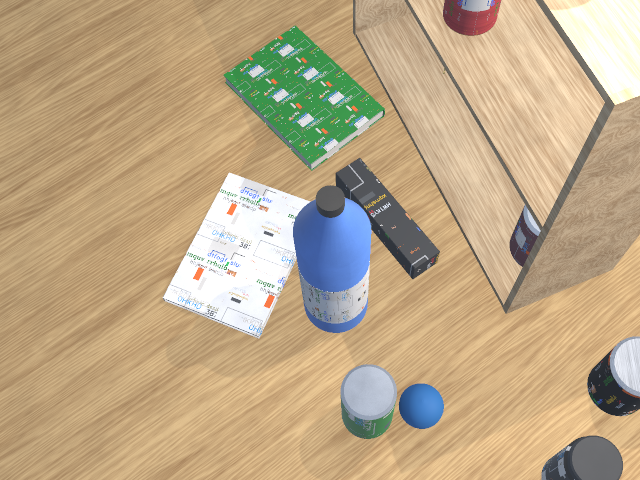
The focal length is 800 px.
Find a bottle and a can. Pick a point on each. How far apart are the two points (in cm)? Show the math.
Bottle: at (333, 260), depth ~ 87.3 cm
Can: at (368, 401), depth ~ 92.6 cm
Gap across the image ~ 16.9 cm
Depth gap = 92.6 - 87.3 = 5.3 cm
Straight-line distance = sqrt(gap across the image**2 + depth gap**2) = sqrt(16.9**2 + 5.3**2) = 17.7 cm
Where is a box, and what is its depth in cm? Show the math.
Pixel: (388, 218)
Edge pixels: (345, 167), (428, 268)
Span in the image = sqrt((428 - 345)**2 + (268 - 167)**2) = 131 px
Actual span ~ 18.8 cm
Depth = focal length * actual span / span in the image = 800 * 18.8 / 131 = 114.8 cm
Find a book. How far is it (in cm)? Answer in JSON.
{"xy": [304, 97], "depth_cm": 122.7}
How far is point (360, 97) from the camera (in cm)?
122.3
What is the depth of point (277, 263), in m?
1.121
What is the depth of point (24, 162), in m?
1.221
